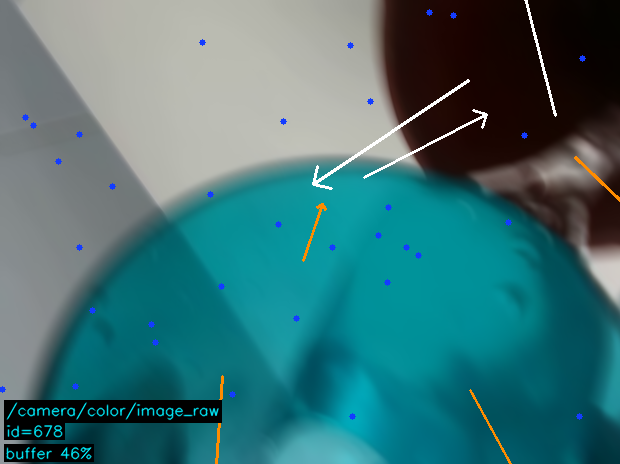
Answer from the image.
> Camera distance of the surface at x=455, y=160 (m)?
~0.144 meters
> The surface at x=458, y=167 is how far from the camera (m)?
~0.145 meters
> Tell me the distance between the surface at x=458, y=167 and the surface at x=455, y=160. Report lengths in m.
~0.002 meters
